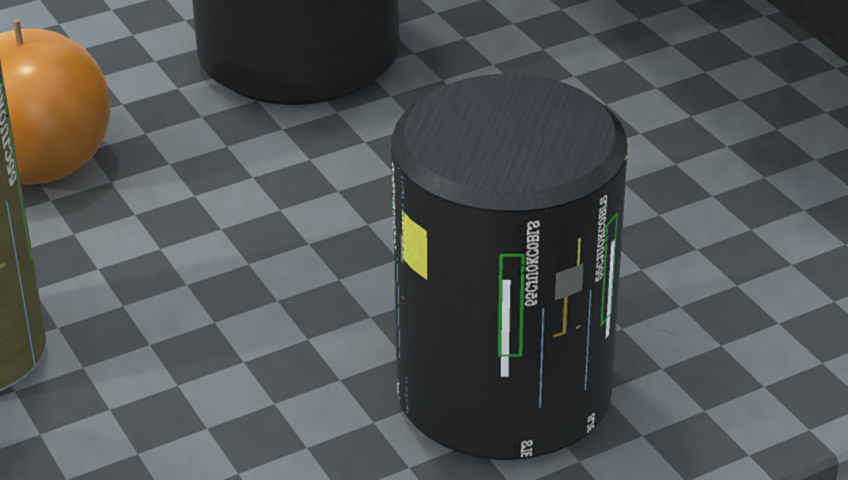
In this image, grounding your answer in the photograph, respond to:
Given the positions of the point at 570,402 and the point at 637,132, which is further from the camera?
the point at 637,132

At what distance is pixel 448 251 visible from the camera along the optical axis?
0.600m

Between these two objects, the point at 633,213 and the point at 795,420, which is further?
the point at 633,213

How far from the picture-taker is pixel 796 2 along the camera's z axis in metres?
0.851

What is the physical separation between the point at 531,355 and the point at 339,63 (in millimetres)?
231

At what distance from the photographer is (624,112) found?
81.7 cm

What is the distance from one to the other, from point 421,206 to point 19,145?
0.215 metres

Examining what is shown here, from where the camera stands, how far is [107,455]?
65.5 cm

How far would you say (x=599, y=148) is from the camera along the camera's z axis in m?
0.602

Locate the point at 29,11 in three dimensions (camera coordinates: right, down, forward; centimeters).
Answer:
(-17.9, -10.4, 88.8)

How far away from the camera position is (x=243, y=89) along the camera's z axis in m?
0.819

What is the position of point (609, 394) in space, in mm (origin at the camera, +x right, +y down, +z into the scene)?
(63, 52, 662)

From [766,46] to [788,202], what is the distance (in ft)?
0.382

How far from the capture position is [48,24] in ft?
2.884

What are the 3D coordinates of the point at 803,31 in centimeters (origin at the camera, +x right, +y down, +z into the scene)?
(16.8, -9.3, 86.8)

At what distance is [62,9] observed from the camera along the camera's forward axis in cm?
88.9

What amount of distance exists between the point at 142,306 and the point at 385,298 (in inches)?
3.51

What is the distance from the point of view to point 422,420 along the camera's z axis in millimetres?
652

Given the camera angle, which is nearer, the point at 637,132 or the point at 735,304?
the point at 735,304

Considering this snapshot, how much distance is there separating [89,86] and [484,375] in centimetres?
22.4

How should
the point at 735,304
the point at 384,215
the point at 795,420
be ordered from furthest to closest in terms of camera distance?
the point at 384,215, the point at 735,304, the point at 795,420

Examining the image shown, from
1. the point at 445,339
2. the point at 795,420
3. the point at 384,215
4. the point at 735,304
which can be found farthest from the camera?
the point at 384,215

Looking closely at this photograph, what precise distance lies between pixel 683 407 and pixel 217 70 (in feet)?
0.874
